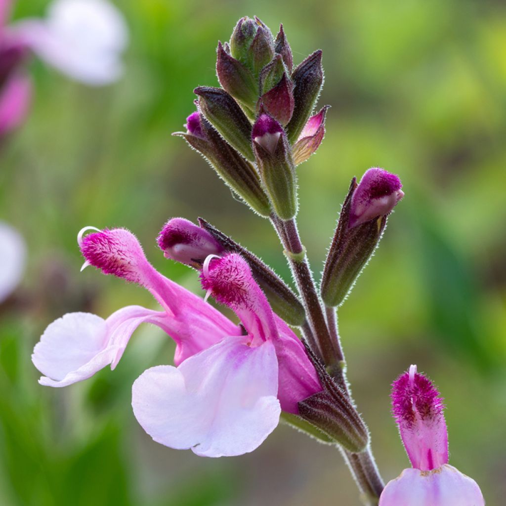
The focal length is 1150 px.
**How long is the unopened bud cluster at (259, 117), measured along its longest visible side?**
I make the unopened bud cluster at (259, 117) about 0.019 m.

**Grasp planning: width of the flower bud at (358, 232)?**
Close to 0.004 m.

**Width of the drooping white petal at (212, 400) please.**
0.013 m or so.

